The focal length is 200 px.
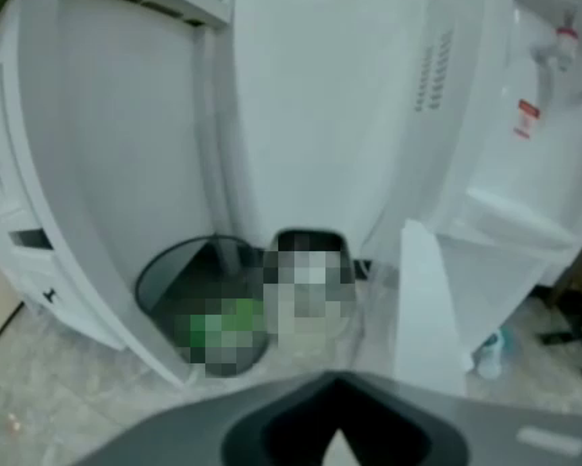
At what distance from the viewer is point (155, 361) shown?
33.7 cm

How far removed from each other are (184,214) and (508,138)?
0.604 metres

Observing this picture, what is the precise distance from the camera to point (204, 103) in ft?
1.543

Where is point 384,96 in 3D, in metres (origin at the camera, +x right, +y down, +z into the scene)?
(0.195, -0.324, 0.407)

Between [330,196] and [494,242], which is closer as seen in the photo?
[494,242]

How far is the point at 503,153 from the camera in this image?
0.498ft

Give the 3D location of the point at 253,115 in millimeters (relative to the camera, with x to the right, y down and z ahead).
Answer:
(-102, -294, 501)

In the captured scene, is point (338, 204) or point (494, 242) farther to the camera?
point (338, 204)

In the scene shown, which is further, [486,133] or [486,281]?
[486,281]

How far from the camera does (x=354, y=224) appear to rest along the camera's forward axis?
585mm

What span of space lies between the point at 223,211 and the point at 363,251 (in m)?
0.444

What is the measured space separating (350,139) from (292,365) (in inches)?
22.69

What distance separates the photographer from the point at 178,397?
0.373 metres

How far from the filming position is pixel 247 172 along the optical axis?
0.579 metres

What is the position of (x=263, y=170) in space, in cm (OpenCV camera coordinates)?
(-7.5, -16.9, 56.7)

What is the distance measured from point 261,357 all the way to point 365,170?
547 mm

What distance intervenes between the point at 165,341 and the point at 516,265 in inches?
26.87

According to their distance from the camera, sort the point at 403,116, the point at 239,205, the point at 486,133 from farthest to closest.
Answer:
the point at 239,205 > the point at 403,116 > the point at 486,133

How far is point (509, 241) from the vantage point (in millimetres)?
176

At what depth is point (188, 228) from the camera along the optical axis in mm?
512

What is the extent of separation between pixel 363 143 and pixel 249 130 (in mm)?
289

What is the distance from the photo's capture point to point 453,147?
0.162 m

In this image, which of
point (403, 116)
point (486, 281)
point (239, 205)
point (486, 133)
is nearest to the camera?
point (486, 133)
